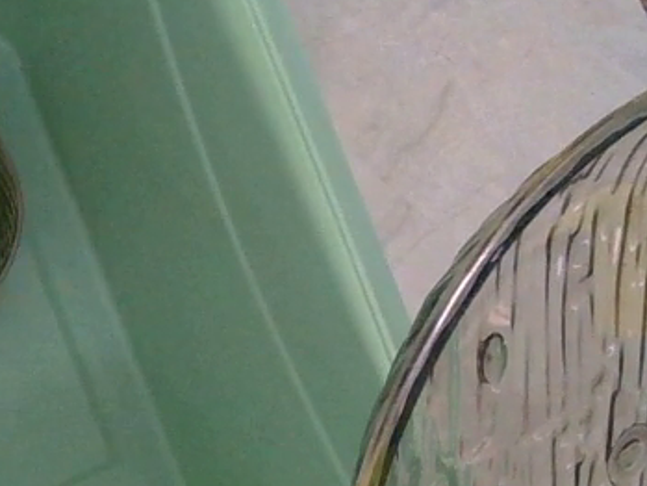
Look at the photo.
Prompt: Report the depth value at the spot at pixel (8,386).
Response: 32.5 centimeters

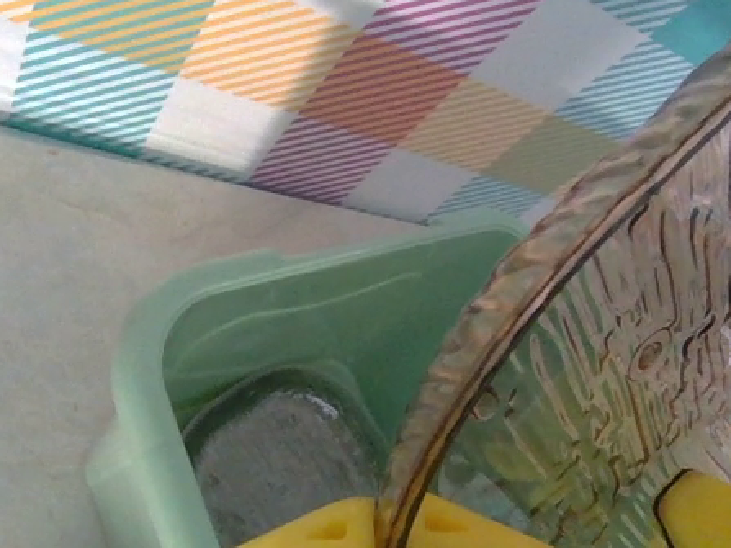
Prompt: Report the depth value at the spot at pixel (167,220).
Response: 46.4 centimeters

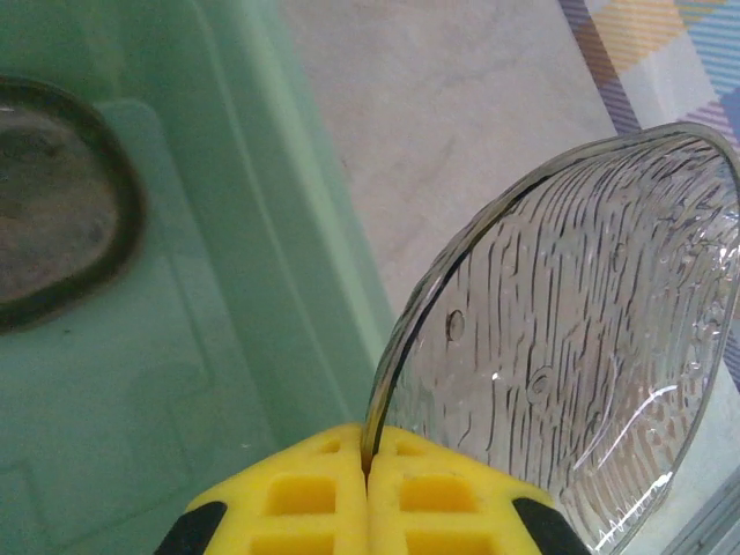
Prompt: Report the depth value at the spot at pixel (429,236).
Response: 41.4 centimeters

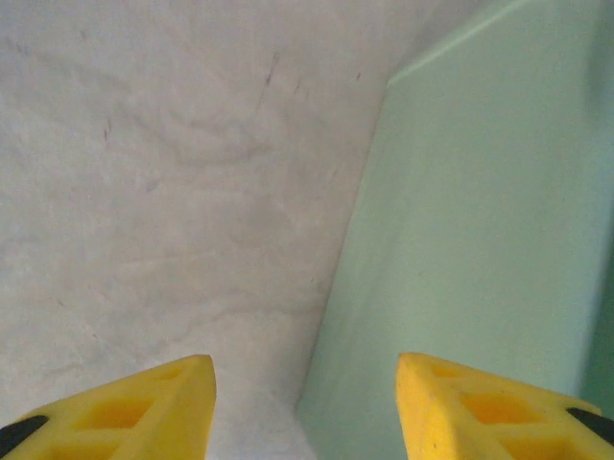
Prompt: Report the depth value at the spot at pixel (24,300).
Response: 21.6 centimeters

